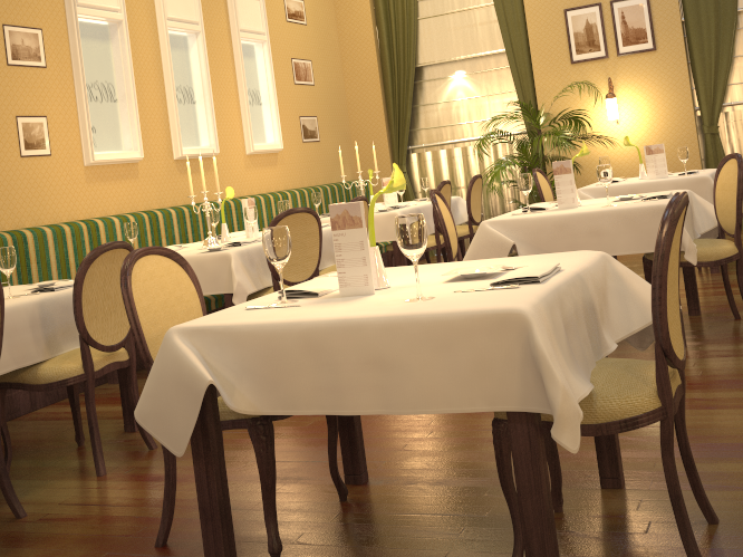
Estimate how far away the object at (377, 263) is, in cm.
302.6
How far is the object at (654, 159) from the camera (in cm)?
806.4
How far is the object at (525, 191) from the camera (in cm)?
573.1
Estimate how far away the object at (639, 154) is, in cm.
826.6
